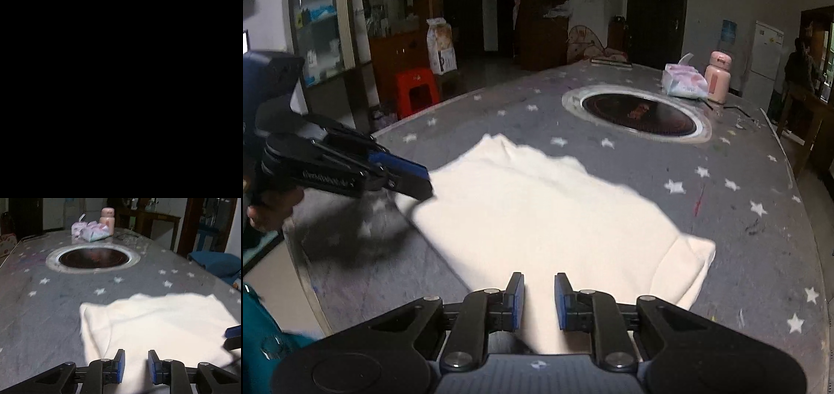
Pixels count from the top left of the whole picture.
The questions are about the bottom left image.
farthest of the grey star-printed table at (25, 302) and the blue sofa at (217, 263):
the blue sofa
less depth (the cream garment at (157, 321) vs the dark round cooktop at (93, 259)):
the cream garment
sensor-to-pink bottle at (107, 217) distance:
77.7 cm
the tissue pack at (90, 231) camera distance:
67.9 cm
the point at (64, 322) depth (from camera):
25.3 cm
the point at (151, 225) camera range:
305.5 cm
camera proximity the point at (3, 258) vs the point at (95, 276):
the point at (95, 276)
